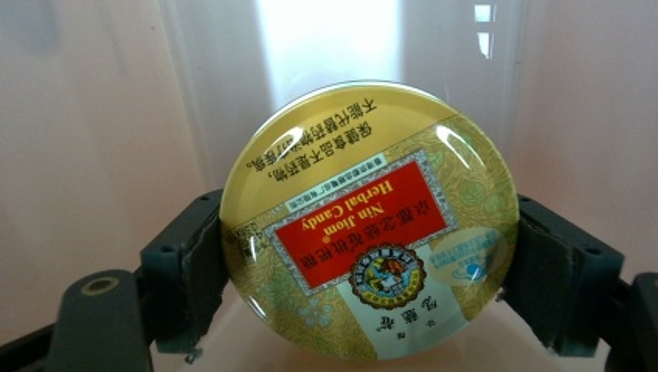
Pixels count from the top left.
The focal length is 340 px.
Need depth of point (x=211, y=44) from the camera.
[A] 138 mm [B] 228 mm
A
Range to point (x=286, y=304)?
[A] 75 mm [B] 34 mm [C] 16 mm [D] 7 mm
A
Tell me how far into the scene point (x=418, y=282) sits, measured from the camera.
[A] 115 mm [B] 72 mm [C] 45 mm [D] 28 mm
B
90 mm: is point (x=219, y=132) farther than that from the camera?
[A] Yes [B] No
A
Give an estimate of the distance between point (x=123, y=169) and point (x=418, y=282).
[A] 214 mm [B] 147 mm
B
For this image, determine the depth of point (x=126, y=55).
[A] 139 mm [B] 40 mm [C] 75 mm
A
